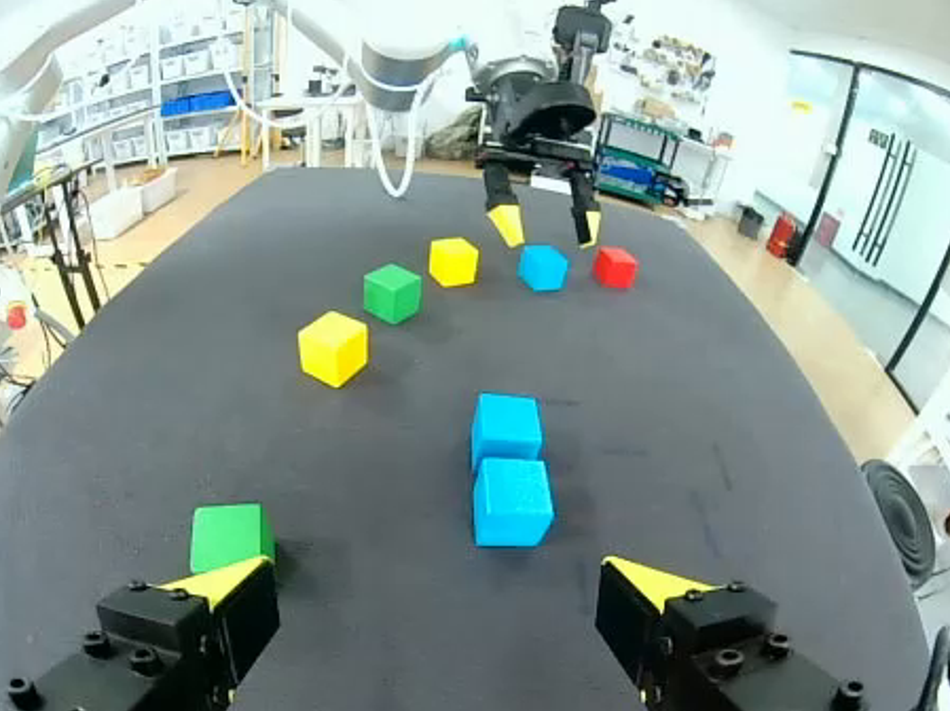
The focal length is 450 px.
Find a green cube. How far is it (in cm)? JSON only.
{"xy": [390, 286], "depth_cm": 30.1}
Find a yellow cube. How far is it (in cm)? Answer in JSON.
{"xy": [335, 343], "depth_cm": 24.8}
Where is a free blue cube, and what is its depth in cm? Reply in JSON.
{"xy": [513, 498], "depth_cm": 18.8}
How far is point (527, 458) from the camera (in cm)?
22.0
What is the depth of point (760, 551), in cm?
20.8
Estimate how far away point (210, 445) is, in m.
0.22
